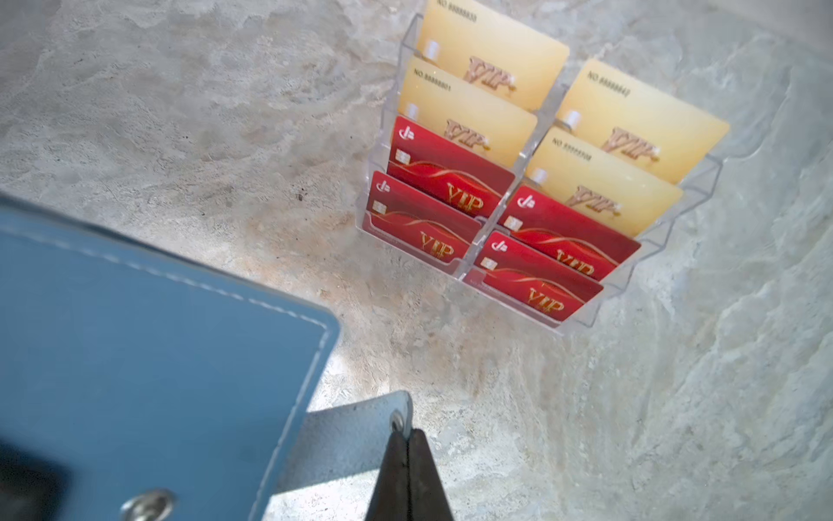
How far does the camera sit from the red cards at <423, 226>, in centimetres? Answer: 22.7 centimetres
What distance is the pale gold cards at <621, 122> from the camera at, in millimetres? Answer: 175 millimetres
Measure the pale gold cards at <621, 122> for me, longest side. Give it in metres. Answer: 0.086 metres
